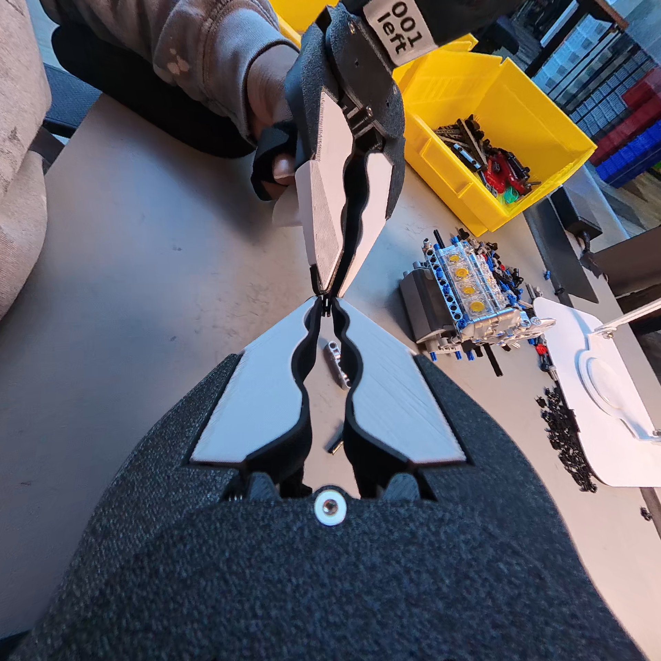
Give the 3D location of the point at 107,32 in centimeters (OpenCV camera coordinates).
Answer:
(-18.1, -24.2, 22.5)

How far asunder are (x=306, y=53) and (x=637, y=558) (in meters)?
0.48

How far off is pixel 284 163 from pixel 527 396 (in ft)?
1.05

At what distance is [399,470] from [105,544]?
0.193 ft

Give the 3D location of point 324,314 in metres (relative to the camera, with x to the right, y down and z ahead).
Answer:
(-0.003, -0.009, 0.156)

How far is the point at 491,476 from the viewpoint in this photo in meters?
0.06

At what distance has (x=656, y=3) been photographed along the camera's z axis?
320.7 cm

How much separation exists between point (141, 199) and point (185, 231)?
1.57 inches

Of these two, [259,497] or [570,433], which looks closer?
[259,497]

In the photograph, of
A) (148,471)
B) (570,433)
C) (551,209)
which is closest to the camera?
(148,471)

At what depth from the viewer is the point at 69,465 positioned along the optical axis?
13.8 cm

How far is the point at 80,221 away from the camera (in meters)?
0.19

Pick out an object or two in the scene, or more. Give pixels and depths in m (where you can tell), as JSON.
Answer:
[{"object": "grey holed beam", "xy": [338, 365]}, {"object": "yellow bin", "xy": [501, 143], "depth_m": 0.526}, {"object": "brick-built engine model", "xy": [475, 300], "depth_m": 0.219}, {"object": "black pin", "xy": [326, 301]}, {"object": "white plate", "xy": [590, 393], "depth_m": 0.328}]

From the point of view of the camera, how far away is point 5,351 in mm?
147

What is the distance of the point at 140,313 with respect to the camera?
0.591ft

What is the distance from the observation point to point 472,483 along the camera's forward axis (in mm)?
60

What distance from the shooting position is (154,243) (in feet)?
0.67
